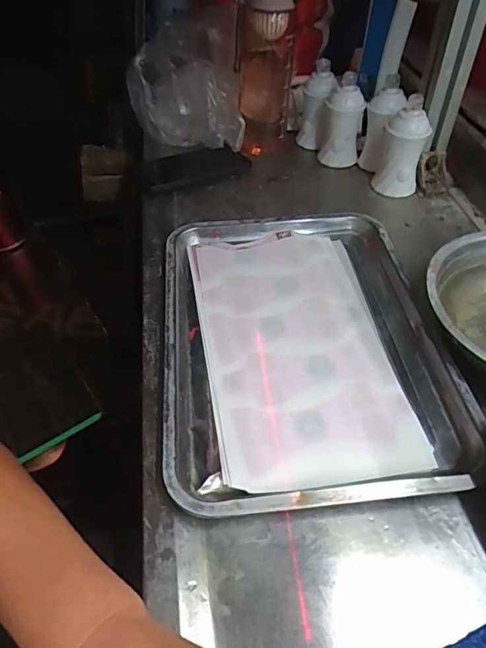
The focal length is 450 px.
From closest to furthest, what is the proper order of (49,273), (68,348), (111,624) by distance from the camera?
(111,624) → (68,348) → (49,273)

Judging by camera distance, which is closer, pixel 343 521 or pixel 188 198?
pixel 343 521

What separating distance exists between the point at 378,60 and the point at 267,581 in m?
0.79

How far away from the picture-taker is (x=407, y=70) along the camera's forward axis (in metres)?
0.79

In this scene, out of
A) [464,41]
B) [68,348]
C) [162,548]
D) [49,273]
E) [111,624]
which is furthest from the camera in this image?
[49,273]

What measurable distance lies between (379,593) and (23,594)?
0.22 metres

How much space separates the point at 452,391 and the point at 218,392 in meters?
0.20

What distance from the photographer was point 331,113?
64.1 cm

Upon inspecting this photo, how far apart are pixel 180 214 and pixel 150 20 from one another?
14.41 inches

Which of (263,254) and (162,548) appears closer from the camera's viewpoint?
(162,548)

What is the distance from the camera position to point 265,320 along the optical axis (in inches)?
18.01

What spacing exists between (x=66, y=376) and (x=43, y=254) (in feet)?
1.06

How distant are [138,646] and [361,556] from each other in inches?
6.78

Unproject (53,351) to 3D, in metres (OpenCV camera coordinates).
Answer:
(-0.272, 0.039, 0.639)

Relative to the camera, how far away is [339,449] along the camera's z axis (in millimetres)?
357

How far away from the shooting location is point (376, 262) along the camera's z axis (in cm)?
49.9

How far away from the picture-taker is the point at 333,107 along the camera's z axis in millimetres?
636

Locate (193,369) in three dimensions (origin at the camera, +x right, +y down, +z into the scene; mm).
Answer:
(-45, 42, 410)

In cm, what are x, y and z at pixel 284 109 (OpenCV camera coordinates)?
(6.1, -31.8, 66.4)

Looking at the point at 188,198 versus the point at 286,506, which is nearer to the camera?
the point at 286,506

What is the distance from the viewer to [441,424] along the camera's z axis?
14.62 inches

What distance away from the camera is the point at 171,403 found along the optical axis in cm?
37.2

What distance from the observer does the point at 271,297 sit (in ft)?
1.57
